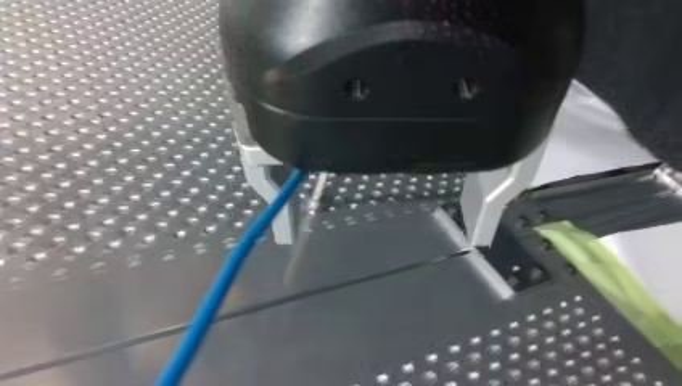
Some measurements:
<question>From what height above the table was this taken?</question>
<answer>The lens's height over the table is 248 millimetres.</answer>
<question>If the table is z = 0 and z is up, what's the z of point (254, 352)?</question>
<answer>Relative to the table, the height of point (254, 352) is 0 millimetres.</answer>
